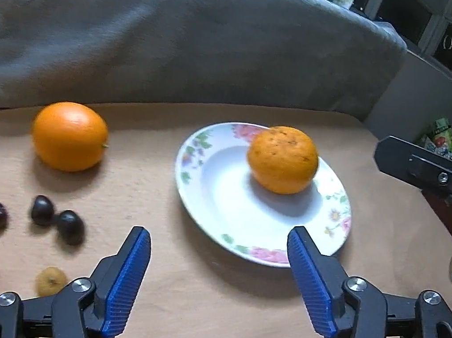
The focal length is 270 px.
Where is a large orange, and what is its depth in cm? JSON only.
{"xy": [283, 159], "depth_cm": 25.0}
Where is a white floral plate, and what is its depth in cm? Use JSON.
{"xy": [225, 203], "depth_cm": 25.6}
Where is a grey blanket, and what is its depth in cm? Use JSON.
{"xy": [136, 36], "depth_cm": 24.4}
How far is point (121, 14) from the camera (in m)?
0.23
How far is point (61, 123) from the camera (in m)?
0.21
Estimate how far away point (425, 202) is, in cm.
35.9
